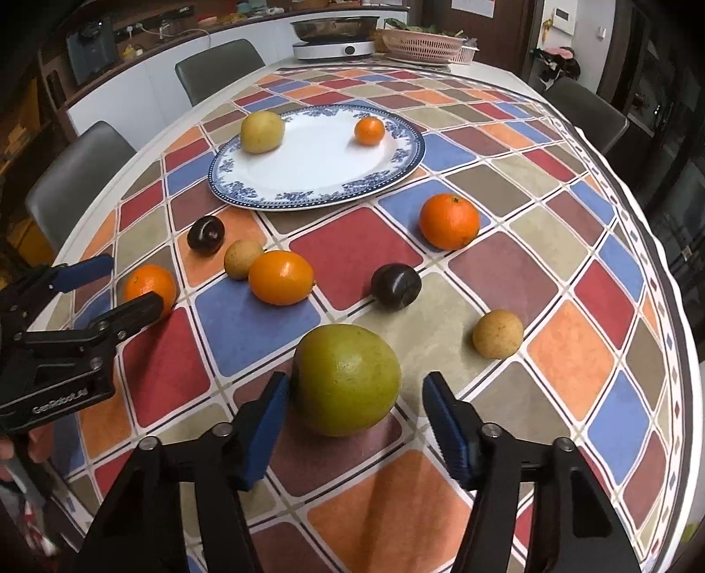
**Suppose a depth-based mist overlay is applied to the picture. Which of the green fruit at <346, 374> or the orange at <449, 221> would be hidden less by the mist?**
the green fruit

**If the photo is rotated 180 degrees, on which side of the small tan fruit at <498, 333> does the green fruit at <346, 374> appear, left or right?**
right

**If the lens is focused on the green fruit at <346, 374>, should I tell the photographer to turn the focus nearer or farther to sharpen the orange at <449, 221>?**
farther

